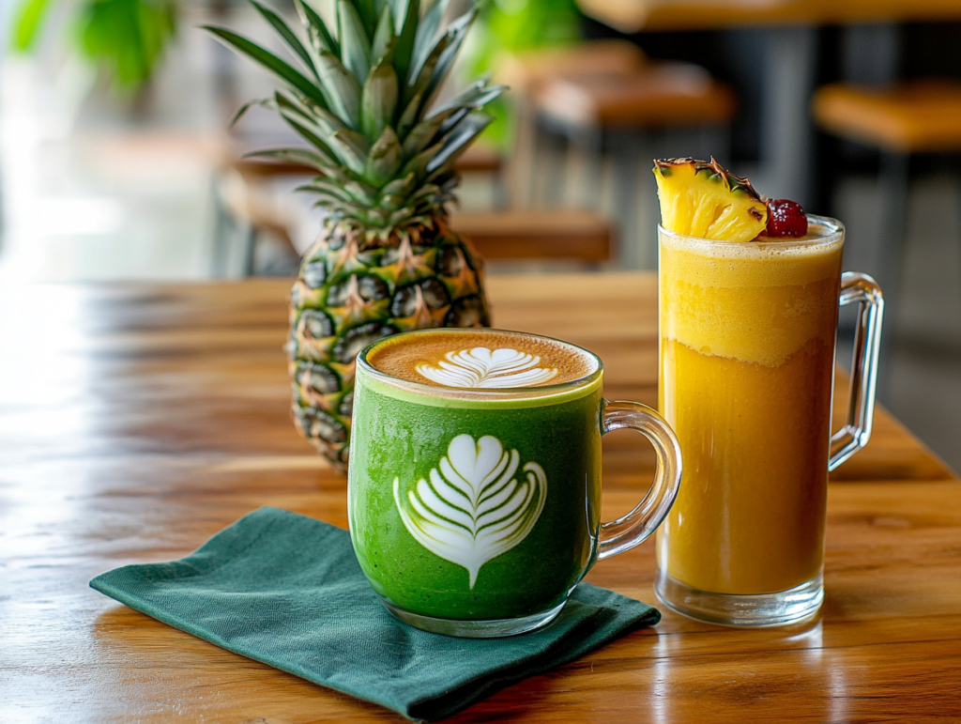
From the spot at pixel x=706, y=493 to the tall glass mug at x=756, y=418 it is 0.036 meters.
The spot at pixel x=410, y=122 and the folded cloth napkin at x=344, y=619 are 0.254 meters apart.
The depth of the tall glass mug at x=756, y=418 is 0.603 meters.
In camera coordinates, the spot at pixel x=530, y=521 has a depth of 0.574 meters.
The distance from the camera to the green mug at x=489, y=477 is 0.567 meters.
From where the picture was taken, the folded cloth napkin at x=344, y=619 is about 0.607 meters away.
The distance from the spot at pixel x=674, y=321 to the green mug at x=489, y=477 is 0.102 meters.
